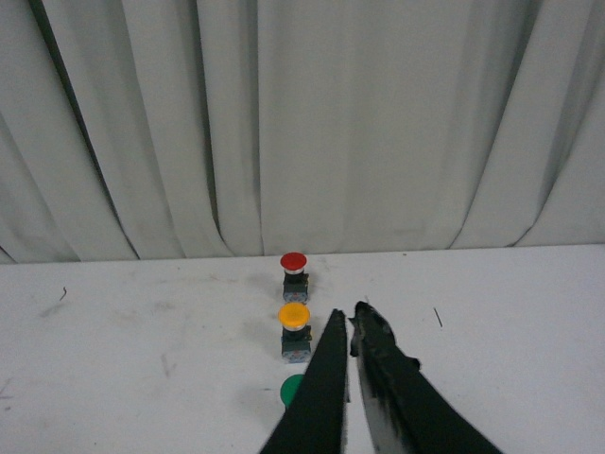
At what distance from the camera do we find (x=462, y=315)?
0.54 m

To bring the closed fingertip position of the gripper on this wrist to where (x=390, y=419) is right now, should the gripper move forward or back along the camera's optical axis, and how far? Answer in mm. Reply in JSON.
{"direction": "back", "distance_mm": 32}

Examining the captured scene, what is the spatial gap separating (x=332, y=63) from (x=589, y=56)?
0.33 metres

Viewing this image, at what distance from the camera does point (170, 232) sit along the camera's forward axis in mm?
639

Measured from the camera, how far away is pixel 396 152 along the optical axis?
546 mm

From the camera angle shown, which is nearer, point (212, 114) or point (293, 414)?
point (293, 414)

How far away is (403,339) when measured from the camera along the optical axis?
50.8cm

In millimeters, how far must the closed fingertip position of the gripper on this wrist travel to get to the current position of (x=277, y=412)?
372

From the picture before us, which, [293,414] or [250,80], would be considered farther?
[250,80]

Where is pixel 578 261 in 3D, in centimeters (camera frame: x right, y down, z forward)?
(46.7, 5.1, 63.3)

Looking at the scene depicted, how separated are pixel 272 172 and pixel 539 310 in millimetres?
438

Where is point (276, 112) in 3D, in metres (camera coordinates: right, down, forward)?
(-0.036, -0.160, 0.504)

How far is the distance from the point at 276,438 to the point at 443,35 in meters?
0.51

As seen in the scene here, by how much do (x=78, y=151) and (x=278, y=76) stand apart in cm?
31.5

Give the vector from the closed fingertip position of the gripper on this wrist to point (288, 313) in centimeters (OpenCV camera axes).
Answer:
(-2.5, 7.5, 34.8)

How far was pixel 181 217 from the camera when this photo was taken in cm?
61.0

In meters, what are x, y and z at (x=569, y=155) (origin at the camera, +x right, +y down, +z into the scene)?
(0.389, -0.111, 0.545)

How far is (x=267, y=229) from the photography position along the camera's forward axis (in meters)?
0.63

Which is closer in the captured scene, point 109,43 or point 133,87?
point 109,43

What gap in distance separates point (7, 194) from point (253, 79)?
17.53 inches

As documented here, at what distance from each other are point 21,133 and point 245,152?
1.027 feet

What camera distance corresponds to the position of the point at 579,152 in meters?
0.54

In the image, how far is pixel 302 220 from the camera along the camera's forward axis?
621 millimetres

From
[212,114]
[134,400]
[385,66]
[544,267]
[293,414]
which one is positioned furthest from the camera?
[544,267]

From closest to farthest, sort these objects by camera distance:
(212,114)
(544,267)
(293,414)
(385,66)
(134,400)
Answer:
(293,414), (134,400), (385,66), (212,114), (544,267)

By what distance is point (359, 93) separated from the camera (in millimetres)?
494

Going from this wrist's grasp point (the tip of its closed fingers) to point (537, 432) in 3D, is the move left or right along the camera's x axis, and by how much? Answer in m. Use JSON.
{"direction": "right", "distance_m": 0.240}
